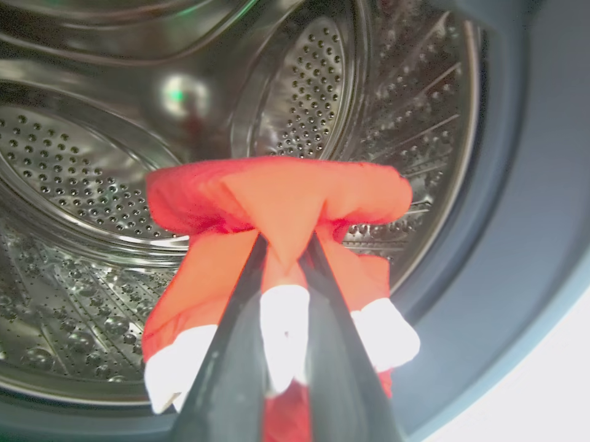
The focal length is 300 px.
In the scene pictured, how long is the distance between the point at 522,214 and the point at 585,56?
90mm

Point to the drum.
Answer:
(56, 160)

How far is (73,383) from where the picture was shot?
19.1 cm

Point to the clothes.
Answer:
[276, 190]

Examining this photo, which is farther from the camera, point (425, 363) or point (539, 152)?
point (425, 363)

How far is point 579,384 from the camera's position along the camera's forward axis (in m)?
0.217

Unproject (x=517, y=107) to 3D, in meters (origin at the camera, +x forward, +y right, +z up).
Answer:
(0.154, 0.116, 0.059)

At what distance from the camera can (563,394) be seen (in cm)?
22.1

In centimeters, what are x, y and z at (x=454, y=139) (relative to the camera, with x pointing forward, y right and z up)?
(22.6, 12.0, 6.1)

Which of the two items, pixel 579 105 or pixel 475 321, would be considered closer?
pixel 579 105

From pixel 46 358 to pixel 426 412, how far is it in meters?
0.244

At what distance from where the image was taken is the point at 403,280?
26.4 centimetres

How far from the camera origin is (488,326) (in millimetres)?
192

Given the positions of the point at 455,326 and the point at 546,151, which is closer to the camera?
the point at 546,151

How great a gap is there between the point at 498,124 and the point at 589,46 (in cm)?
6.8

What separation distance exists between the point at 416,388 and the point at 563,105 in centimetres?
18.7

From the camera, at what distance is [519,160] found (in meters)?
0.168

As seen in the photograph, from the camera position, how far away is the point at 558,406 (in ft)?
0.731

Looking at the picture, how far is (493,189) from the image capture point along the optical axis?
0.630 feet
